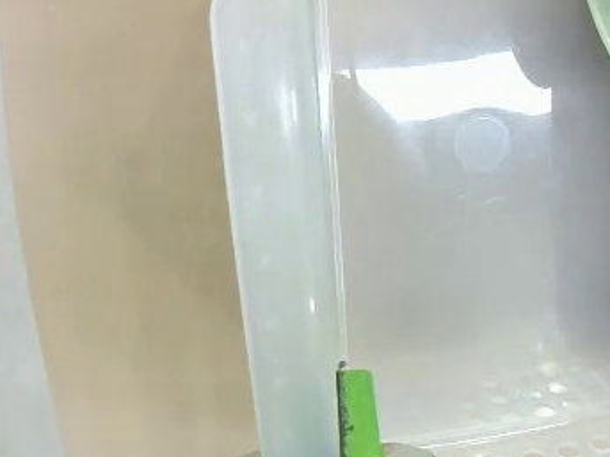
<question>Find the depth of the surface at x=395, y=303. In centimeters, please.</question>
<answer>20.0 centimetres</answer>
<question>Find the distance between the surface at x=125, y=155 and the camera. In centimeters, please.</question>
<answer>19.3 centimetres</answer>
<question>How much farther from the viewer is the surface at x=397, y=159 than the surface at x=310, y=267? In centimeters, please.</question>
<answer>9.4 centimetres</answer>
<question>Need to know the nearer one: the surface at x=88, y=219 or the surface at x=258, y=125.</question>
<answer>The surface at x=258, y=125</answer>
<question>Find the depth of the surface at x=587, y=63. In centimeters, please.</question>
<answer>18.4 centimetres</answer>
